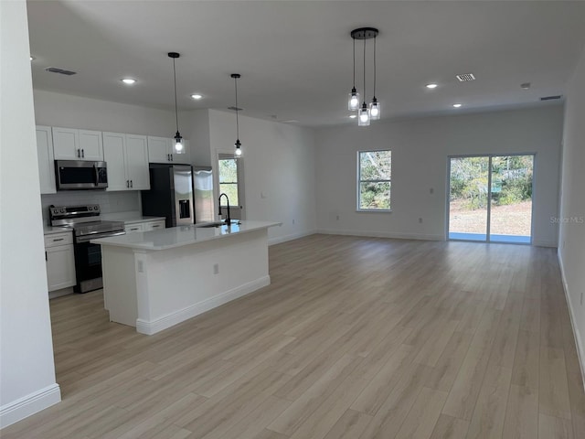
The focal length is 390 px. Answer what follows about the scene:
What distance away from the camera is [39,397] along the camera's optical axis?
2.45 metres

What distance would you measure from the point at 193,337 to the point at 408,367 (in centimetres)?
193

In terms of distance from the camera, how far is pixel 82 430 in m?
2.28

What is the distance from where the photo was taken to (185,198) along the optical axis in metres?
6.30

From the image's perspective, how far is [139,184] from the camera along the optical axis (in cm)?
612

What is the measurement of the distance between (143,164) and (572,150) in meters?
5.96

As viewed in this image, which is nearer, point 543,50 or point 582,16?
point 582,16

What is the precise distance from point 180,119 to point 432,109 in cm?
472

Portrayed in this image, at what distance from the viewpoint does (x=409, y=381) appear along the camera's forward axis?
2764mm

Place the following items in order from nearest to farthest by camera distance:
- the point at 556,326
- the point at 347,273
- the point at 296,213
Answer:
the point at 556,326 → the point at 347,273 → the point at 296,213

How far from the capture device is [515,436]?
7.07ft

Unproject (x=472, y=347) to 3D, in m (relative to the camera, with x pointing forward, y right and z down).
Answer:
(3.30, 1.54, 1.09)

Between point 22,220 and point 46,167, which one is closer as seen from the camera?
point 22,220

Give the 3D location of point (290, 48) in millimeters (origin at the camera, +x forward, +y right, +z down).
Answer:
(3752, -22, -1654)

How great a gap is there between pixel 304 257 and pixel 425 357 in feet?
13.8

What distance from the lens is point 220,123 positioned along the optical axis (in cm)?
710

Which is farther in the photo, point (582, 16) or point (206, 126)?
point (206, 126)

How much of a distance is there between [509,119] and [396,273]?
14.5ft

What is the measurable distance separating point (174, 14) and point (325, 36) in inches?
50.9

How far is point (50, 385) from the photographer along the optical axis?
8.27ft

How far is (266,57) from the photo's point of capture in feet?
13.1

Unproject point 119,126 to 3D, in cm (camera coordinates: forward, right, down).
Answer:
(615, -276, -148)

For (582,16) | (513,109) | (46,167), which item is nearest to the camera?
(582,16)
